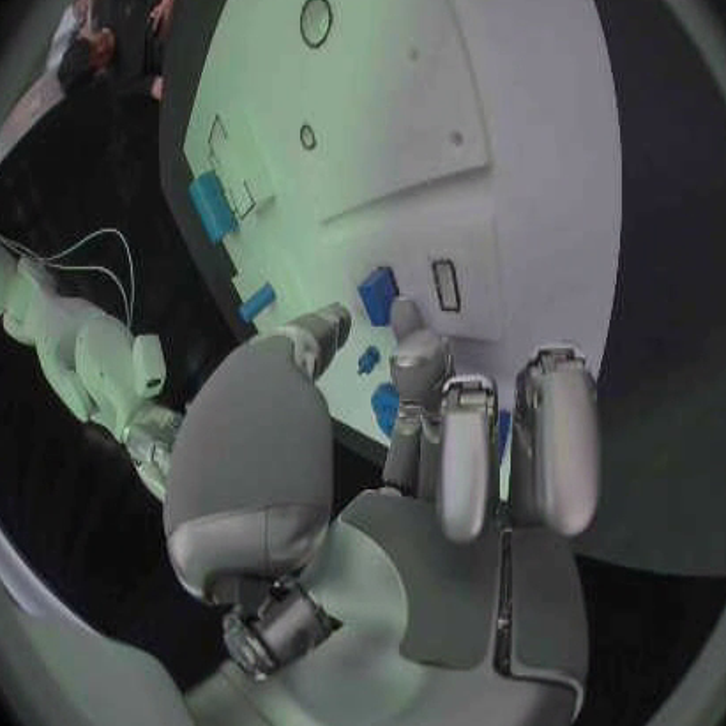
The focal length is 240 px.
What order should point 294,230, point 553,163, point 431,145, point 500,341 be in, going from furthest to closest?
point 294,230 → point 500,341 → point 431,145 → point 553,163

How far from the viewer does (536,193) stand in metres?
0.07

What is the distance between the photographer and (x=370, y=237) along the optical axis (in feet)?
0.43

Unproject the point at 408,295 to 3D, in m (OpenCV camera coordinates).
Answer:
(0.026, -0.030, 0.131)

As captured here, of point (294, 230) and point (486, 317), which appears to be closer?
point (486, 317)

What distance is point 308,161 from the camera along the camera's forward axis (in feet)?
0.39

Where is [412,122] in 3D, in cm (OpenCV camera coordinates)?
(2.0, -7.9, 7.7)

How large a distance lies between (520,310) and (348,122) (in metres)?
0.11

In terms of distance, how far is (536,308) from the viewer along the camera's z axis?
9.2cm

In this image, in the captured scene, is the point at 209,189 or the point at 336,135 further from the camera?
the point at 209,189

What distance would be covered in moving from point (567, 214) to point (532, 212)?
0.048 ft

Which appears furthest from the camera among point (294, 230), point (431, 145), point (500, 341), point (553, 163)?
point (294, 230)

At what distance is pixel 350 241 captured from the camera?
14.2 cm

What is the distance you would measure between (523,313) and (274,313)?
25.6 centimetres

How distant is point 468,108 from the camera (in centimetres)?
6.3

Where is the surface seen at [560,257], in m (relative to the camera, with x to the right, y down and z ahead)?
(0.081, -0.034, 0.073)

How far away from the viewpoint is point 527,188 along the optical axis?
0.07 meters

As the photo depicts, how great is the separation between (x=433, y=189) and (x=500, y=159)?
3.3 cm

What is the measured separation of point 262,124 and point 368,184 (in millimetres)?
91

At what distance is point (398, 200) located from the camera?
109 millimetres

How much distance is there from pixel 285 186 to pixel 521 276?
15.6 centimetres

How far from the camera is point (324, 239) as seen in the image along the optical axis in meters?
0.16

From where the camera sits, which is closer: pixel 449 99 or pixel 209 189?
pixel 449 99
